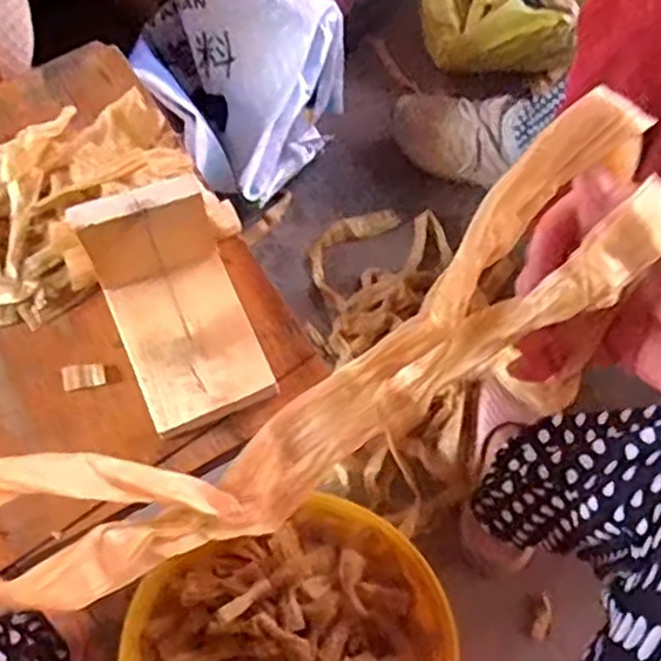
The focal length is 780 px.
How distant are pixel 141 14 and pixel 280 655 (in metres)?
0.813

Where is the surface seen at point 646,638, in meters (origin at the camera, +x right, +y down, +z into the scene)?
(0.184, 0.179, 0.447)

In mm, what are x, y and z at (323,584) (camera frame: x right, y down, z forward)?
(-6, 205, 626)

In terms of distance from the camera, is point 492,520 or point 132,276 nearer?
point 132,276

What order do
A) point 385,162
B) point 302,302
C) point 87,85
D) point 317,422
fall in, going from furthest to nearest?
point 385,162
point 302,302
point 87,85
point 317,422

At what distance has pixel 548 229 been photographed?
33.2cm

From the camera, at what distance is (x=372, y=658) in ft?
2.003

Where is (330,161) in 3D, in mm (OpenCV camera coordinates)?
(0, -233, 1093)

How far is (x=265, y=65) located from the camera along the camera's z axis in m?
0.971

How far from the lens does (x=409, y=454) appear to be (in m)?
0.879

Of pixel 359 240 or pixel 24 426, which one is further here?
pixel 359 240

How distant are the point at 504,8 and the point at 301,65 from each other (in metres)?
0.281

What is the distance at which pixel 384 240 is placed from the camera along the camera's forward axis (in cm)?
106.3

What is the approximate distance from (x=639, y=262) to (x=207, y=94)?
868mm

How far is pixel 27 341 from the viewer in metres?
0.501

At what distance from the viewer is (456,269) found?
0.294m

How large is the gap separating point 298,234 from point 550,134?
75.9 cm

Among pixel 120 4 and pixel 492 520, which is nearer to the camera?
pixel 492 520

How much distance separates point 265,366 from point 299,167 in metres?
0.626

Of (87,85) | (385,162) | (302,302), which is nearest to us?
(87,85)

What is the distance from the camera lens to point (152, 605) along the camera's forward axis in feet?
2.019

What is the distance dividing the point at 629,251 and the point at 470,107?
80.1 centimetres

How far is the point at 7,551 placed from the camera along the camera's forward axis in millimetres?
437
